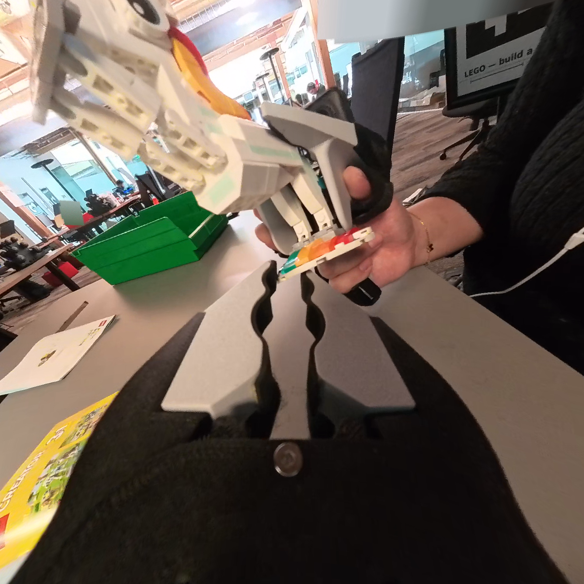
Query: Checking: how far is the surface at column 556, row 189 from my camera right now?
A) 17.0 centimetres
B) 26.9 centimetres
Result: A
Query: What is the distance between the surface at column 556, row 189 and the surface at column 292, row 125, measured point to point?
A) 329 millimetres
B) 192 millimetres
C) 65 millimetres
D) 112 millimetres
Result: B
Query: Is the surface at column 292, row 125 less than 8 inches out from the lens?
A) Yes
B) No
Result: A
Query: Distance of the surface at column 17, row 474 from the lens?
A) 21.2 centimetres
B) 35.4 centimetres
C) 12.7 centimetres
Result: A
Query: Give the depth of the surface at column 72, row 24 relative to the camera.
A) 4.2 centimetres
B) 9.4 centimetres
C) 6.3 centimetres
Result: C
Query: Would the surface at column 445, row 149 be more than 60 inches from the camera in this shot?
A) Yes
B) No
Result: A
